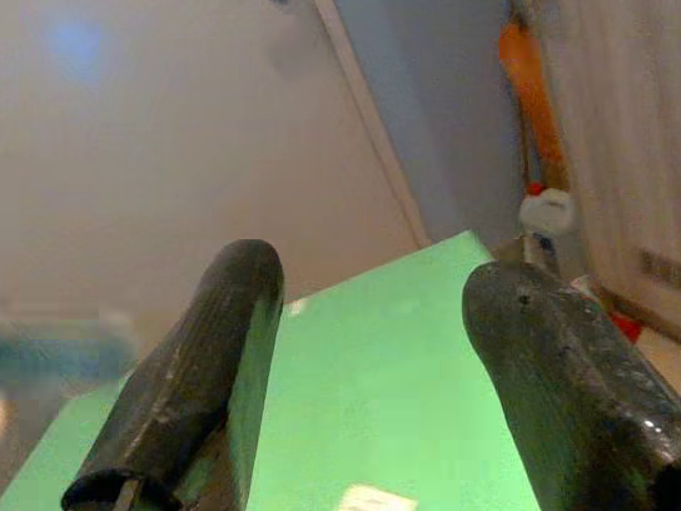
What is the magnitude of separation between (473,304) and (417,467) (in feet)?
1.052

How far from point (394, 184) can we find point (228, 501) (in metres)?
1.039

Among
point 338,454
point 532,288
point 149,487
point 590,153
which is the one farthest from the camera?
point 590,153

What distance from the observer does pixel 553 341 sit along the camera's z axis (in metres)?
0.068

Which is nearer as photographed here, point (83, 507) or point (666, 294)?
point (83, 507)

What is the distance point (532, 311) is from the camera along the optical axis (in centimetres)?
7.5

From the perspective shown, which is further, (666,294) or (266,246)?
(666,294)

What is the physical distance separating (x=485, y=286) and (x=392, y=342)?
17.98 inches

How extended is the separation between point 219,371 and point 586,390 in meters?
0.045

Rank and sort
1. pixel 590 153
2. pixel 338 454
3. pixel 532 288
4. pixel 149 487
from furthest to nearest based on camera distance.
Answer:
pixel 590 153
pixel 338 454
pixel 532 288
pixel 149 487

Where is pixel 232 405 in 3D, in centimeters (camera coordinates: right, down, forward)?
(-1.3, 1.8, 6.2)

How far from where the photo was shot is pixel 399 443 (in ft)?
1.347

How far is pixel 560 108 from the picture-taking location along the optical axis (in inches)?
34.27

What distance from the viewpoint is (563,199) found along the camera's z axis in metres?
1.060

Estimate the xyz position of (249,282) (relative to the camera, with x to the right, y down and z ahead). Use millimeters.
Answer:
(-15, 4, 81)

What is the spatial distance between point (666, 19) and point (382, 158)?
551mm

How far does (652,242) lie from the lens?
0.834 m

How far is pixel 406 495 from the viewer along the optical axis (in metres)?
0.361

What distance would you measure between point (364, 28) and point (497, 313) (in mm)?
1007

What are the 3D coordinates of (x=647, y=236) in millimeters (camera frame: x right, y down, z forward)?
(510, -32, 839)

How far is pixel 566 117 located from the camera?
2.853 ft

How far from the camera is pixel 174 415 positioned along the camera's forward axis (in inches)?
2.30

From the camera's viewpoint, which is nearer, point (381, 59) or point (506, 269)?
point (506, 269)
